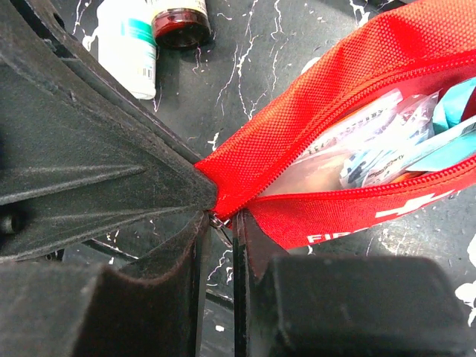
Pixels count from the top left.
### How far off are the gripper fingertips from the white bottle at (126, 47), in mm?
157 mm

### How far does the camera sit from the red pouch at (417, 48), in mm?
116 mm

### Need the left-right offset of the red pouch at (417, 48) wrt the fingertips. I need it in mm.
right 81 mm

